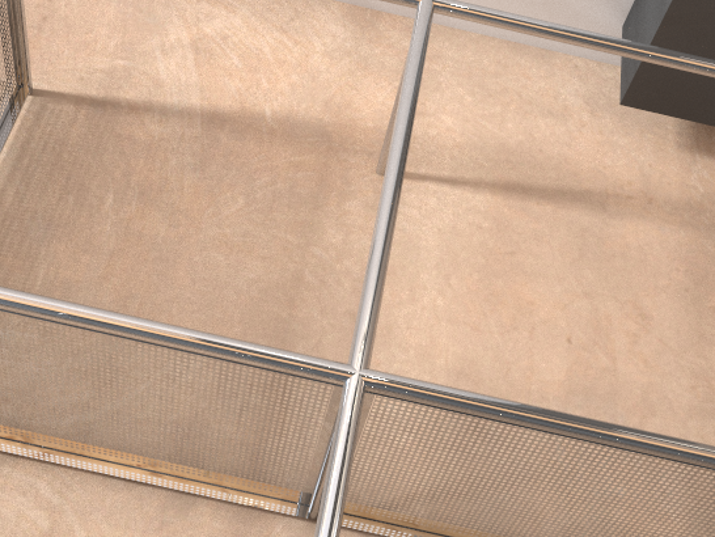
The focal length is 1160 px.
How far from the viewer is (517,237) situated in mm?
1781

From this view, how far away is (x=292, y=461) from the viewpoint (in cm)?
138

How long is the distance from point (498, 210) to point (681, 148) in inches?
14.4

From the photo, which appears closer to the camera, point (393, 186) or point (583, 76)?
point (393, 186)

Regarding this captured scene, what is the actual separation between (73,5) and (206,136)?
0.35 meters

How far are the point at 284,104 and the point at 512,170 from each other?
1.25 feet

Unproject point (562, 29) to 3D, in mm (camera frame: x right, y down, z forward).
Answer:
(268, -313, 1507)

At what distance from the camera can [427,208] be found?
179cm

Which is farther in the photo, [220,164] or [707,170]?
[707,170]

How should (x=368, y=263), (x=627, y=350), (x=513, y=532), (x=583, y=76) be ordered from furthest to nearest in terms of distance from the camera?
(x=583, y=76), (x=627, y=350), (x=513, y=532), (x=368, y=263)

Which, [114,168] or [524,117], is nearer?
[114,168]

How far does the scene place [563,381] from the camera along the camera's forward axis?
1.65m

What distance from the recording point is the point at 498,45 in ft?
6.59

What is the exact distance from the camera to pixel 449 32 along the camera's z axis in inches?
79.2

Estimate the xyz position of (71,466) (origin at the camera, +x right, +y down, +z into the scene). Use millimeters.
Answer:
(-359, 248, 1471)

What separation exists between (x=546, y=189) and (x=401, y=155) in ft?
1.83

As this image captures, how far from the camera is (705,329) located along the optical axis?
174cm

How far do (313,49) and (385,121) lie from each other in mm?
189

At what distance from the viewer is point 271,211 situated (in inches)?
68.4

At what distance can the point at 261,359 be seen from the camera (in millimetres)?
1172

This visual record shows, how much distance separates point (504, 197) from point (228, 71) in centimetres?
49

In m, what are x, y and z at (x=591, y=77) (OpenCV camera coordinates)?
(0.41, -0.33, 2.00)

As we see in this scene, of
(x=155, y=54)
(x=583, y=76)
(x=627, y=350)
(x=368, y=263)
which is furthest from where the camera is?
(x=583, y=76)
